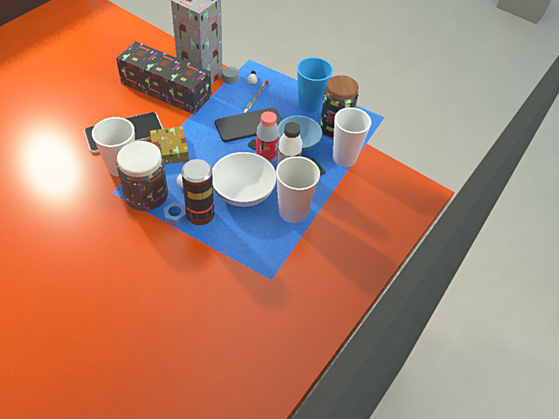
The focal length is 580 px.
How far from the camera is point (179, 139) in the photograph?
3.857 feet

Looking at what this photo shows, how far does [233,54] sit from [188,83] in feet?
4.939

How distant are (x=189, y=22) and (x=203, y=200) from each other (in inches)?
16.05

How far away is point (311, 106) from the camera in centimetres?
127.2

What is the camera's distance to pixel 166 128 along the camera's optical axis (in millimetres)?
1193

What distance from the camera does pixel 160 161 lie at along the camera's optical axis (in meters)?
1.033

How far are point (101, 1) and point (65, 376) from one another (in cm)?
101.2

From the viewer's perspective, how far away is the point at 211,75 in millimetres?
1308

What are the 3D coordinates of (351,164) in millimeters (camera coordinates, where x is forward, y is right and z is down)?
(1193, 149, -93)

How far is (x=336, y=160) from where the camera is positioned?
119.1 centimetres

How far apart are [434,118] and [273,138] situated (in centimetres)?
152.6

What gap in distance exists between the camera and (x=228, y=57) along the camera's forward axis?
2639 millimetres

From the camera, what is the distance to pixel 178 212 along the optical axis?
3.600 feet

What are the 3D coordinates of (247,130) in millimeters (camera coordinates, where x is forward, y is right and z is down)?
(1232, -69, -170)

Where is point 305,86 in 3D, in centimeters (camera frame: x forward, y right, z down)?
(122.5, 5.6, -26.3)

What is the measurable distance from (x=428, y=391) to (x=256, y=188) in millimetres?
971

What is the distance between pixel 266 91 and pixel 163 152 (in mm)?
308

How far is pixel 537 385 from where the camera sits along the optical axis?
5.818ft
